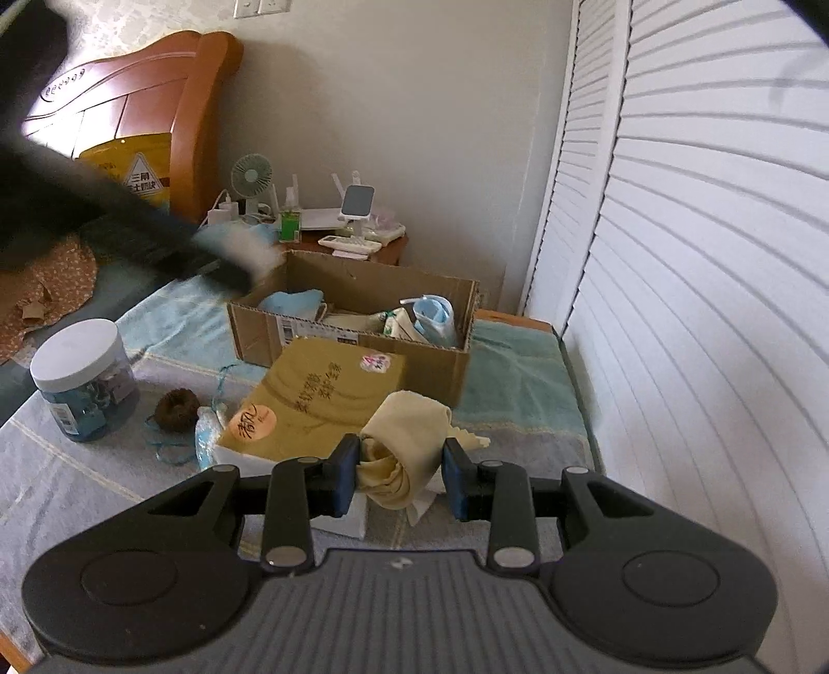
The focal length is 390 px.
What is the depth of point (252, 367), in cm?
36.3
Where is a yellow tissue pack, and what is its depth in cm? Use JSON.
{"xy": [324, 389], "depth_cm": 25.2}
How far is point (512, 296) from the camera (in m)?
1.02
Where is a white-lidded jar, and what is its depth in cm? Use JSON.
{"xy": [82, 373], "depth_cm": 22.7}
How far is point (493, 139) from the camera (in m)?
0.82
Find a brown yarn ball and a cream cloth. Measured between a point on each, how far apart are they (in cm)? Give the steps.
Brown yarn ball: at (176, 410), depth ≈ 28.8 cm
Cream cloth: at (404, 436), depth ≈ 13.6 cm
Difference in the image plane ≈ 19.4 cm
Depth difference = 28.8 − 13.6 = 15.2 cm
Straight-line distance = √(difference in the image plane² + depth difference²) = √(19.4² + 15.2²) = 24.6 cm
